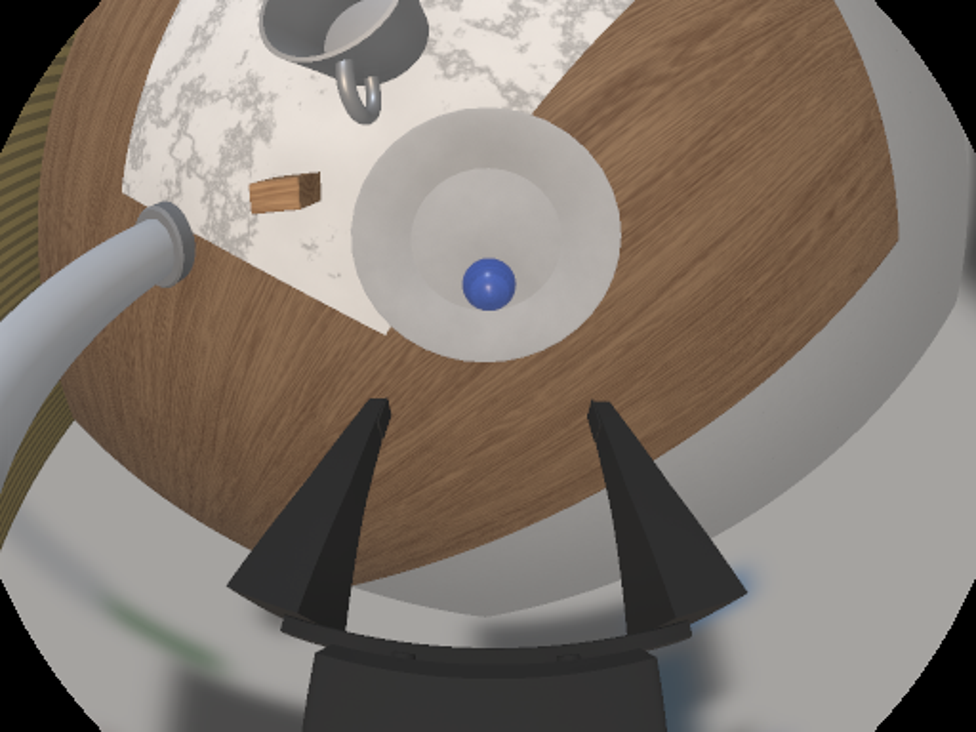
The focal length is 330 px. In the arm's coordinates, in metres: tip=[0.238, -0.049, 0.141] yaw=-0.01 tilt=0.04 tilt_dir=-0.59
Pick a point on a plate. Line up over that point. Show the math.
Plate: at (481, 210)
Where the gripper would land: (485, 303)
Error right in the picture ≈ -0.003 m
Error up in the picture ≈ 0.059 m
Picture right, in the arm's axes = (cos(yaw), sin(yaw)) = (cos(-0.01), sin(-0.01)) = (1.000, -0.010)
Picture up, in the arm's axes = (-sin(yaw), cos(yaw)) = (0.010, 1.000)
Move = error right × picture right + error up × picture up = -0.003 × (1.000, -0.010) + 0.059 × (0.010, 1.000) = (-0.002, 0.059) m
Target = tip + move = (0.238, -0.049) + (-0.002, 0.059) = (0.236, 0.010) m
Distance to move = √((-0.002)² + 0.059²) = 0.059 m
Lined up to begin with (within 0.02 m)? 0.059 ≥ 0.02, so no
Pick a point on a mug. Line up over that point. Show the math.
Mug: at (366, 54)
Where the gripper would land: (485, 303)
Error right in the picture ≈ -0.063 m
Error up in the picture ≈ 0.165 m
Picture right, in the arm's axes = (cos(yaw), sin(yaw)) = (cos(-0.01), sin(-0.01)) = (1.000, -0.010)
Picture up, in the arm's axes = (-sin(yaw), cos(yaw)) = (0.010, 1.000)
Move = error right × picture right + error up × picture up = -0.063 × (1.000, -0.010) + 0.165 × (0.010, 1.000) = (-0.061, 0.166) m
Target = tip + move = (0.238, -0.049) + (-0.061, 0.166) = (0.177, 0.117) m
Distance to move = √((-0.061)² + 0.166²) = 0.177 m
Lined up to begin with (within 0.02 m)? 0.177 ≥ 0.02, so no
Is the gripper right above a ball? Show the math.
Ball: at (488, 284)
Where the gripper would land: (485, 303)
Error right in the picture ≈ 0.003 m
Error up in the picture ≈ 0.014 m
Picture right, in the arm's axes = (cos(yaw), sin(yaw)) = (cos(-0.01), sin(-0.01)) = (1.000, -0.010)
Picture up, in the arm's axes = (-sin(yaw), cos(yaw)) = (0.010, 1.000)
Move = error right × picture right + error up × picture up = 0.003 × (1.000, -0.010) + 0.014 × (0.010, 1.000) = (0.003, 0.014) m
Target = tip + move = (0.238, -0.049) + (0.003, 0.014) = (0.241, -0.035) m
Distance to move = √(0.003² + 0.014²) = 0.014 m
Lined up (within 0.02 m)? 0.014 < 0.02, so yes
